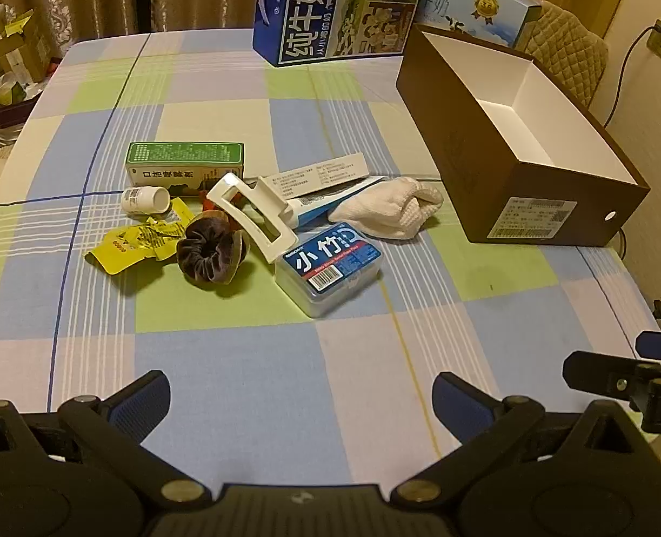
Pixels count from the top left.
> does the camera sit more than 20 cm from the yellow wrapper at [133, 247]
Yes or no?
yes
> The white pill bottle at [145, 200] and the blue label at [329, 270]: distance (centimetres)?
18.2 cm
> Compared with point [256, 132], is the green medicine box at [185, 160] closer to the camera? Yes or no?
yes
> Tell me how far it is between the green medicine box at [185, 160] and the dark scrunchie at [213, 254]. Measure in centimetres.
9.8 cm
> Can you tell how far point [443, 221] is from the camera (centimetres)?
44.5 cm
